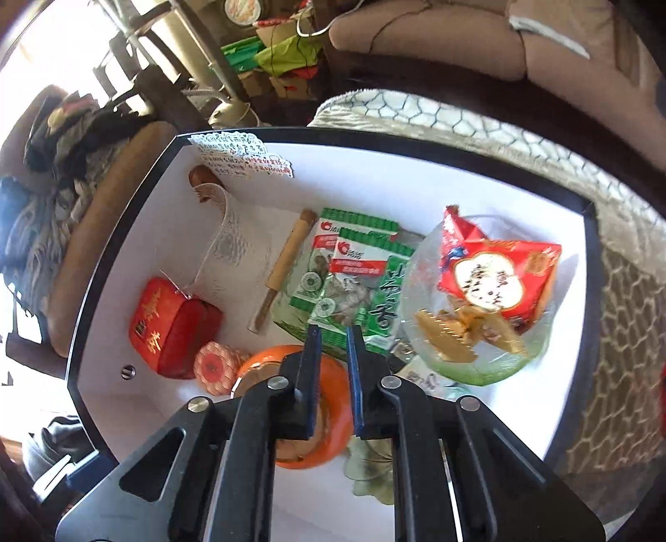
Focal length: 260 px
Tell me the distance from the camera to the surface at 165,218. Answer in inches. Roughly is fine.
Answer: 8 inches
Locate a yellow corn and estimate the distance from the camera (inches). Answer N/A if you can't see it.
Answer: N/A
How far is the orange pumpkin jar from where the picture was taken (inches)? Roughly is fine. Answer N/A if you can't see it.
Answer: 5 inches
